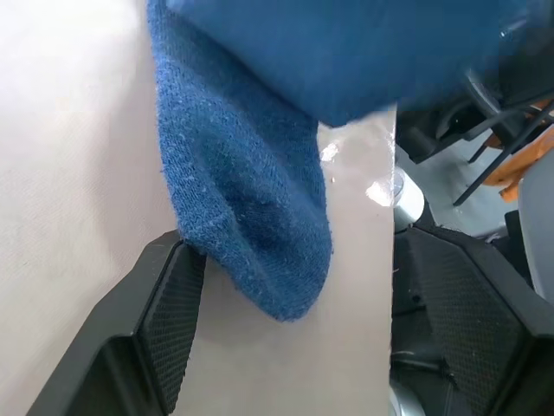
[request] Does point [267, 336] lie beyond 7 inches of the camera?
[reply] no
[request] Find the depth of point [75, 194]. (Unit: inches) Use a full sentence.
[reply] The depth of point [75, 194] is 3.6 inches.
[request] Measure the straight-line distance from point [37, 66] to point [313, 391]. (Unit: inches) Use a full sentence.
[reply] Between point [37, 66] and point [313, 391], the distance is 5.1 inches.
